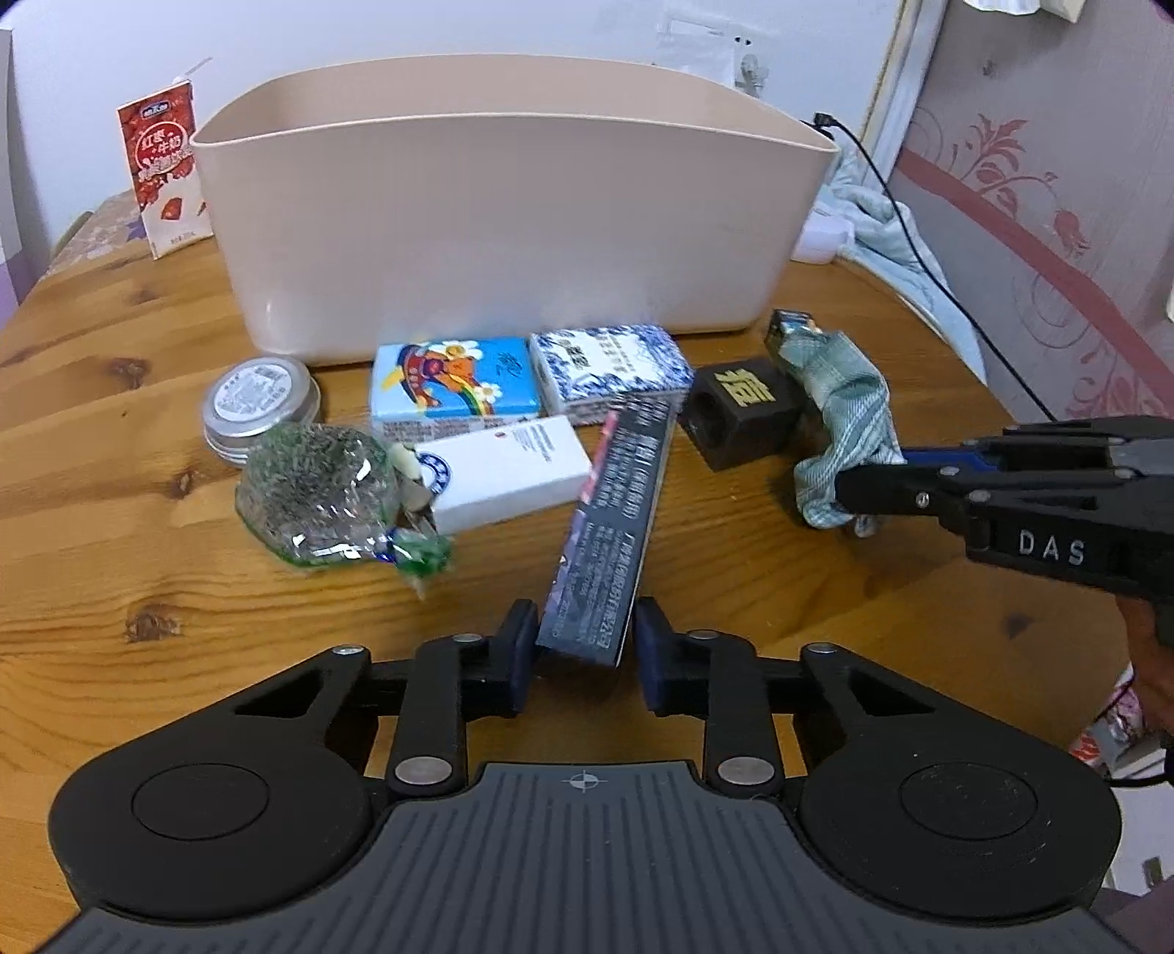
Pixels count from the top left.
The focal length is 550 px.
the black block at pixel (742, 414) distance from lens:
19.8cm
the white box at pixel (507, 470) distance from lens:
18.7cm
the long dark box at pixel (616, 521) distance from lens:
16.3cm
the beige plastic bin at pixel (507, 227) distance from lens:
18.5cm
the tin at pixel (261, 400) distance from lens:
18.6cm
